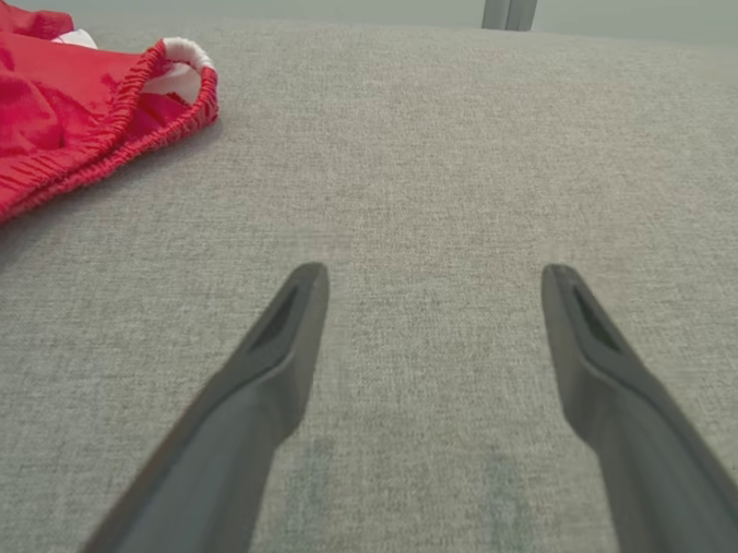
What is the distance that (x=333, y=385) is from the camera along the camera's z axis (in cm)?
15.4

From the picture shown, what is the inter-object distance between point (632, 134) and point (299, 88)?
16.5 cm

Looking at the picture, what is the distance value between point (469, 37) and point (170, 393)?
0.970 ft

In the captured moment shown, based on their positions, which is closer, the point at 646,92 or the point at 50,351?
the point at 50,351

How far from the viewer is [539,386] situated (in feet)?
0.502

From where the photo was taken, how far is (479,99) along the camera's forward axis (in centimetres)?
26.3

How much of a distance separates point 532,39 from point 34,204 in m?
0.309

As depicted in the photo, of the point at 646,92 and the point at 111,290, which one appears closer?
the point at 111,290

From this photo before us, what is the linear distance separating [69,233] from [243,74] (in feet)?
0.427

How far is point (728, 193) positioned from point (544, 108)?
9.5cm

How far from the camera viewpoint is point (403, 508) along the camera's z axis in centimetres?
13.3

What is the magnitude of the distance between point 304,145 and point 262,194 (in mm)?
36

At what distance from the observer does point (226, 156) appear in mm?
223

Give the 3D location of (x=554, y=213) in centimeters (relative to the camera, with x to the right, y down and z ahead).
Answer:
(7.3, -2.5, 20.2)

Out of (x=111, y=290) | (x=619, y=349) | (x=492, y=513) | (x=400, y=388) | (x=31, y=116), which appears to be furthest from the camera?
(x=31, y=116)

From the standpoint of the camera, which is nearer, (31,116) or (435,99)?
(31,116)

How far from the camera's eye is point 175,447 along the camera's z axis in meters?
0.068

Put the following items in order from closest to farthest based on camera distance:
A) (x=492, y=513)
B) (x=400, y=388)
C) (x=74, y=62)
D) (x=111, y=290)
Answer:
(x=492, y=513), (x=400, y=388), (x=111, y=290), (x=74, y=62)

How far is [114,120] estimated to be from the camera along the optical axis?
206mm

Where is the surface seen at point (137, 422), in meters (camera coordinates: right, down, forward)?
(-0.061, 0.038, 0.147)

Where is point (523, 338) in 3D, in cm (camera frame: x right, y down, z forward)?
(4.8, 1.9, 16.4)

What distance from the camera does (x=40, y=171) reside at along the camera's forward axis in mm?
183

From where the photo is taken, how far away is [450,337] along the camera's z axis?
16.4 centimetres
